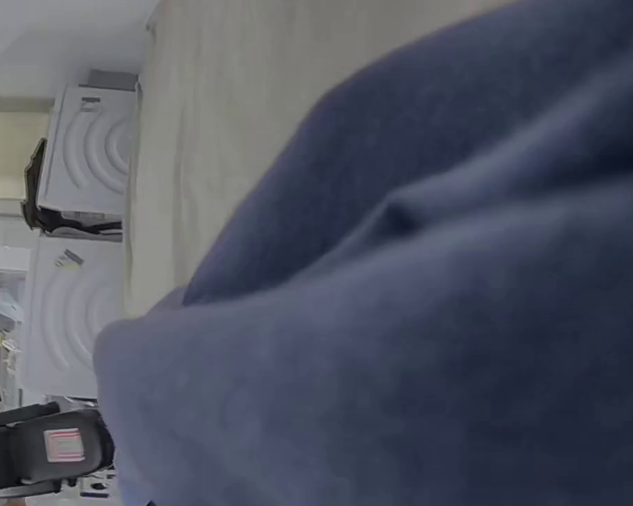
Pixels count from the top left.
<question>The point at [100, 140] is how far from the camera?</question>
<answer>1.29 metres</answer>
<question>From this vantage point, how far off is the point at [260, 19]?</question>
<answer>0.19 metres</answer>
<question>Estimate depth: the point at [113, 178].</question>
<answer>1.28 metres</answer>
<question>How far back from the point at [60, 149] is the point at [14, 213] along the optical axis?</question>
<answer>0.57 metres</answer>
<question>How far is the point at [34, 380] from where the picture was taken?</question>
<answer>0.99 metres</answer>
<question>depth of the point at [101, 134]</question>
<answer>1.30 metres</answer>
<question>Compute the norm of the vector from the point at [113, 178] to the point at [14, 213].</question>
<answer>1.08 metres</answer>
